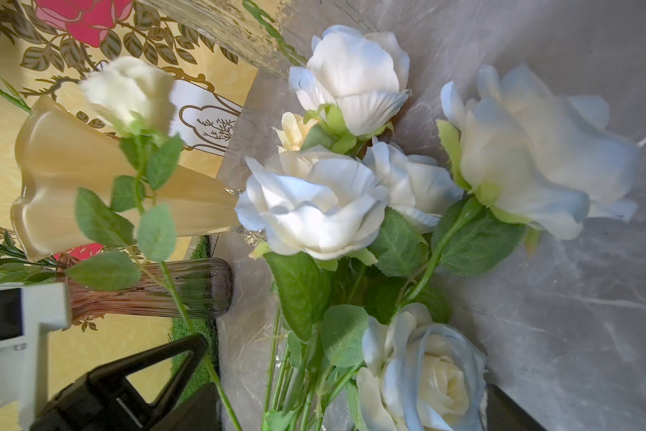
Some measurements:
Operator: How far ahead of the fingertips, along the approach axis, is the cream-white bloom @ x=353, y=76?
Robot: For the fingertips to be even with the cream-white bloom @ x=353, y=76, the arm must advance 13 centimetres.
